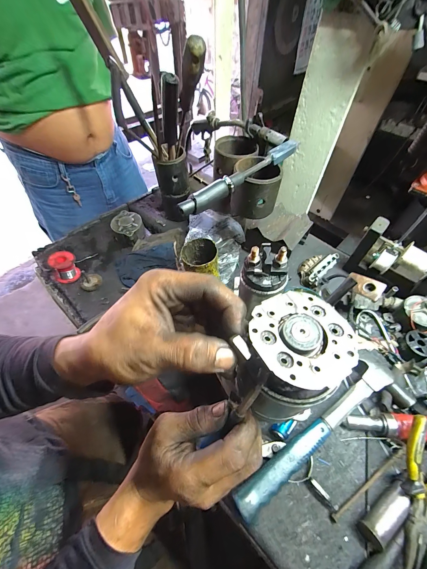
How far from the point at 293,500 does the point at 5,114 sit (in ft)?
3.32

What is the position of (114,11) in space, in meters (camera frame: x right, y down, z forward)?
(-0.690, -1.909, 1.790)

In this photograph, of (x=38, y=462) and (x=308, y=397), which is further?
(x=38, y=462)

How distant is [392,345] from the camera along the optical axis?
472mm

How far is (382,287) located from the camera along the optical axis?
21.1 centimetres

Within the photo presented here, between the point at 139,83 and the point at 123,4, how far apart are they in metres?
0.47

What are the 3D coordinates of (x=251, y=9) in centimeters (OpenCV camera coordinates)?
(22.7, -160.9, 148.2)

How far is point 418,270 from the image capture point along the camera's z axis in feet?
1.54

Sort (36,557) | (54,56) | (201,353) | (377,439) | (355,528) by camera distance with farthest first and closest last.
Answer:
1. (54,56)
2. (377,439)
3. (355,528)
4. (36,557)
5. (201,353)

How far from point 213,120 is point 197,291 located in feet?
1.81

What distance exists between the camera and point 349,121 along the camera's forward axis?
0.81 meters

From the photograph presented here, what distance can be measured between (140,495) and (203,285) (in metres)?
0.22

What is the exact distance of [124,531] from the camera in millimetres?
217

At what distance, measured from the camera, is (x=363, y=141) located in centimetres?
84.7

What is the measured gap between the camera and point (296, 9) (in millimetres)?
1567

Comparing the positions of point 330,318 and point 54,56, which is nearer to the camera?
point 330,318

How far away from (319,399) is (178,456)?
0.409ft

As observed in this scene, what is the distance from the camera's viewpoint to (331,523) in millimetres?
328

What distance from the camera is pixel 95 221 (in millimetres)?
699

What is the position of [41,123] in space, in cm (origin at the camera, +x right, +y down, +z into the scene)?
(-43.4, -40.5, 64.0)

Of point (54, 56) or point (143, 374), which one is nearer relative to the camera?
point (143, 374)

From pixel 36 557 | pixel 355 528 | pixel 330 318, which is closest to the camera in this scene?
pixel 330 318

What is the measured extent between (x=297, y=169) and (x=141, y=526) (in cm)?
83.7
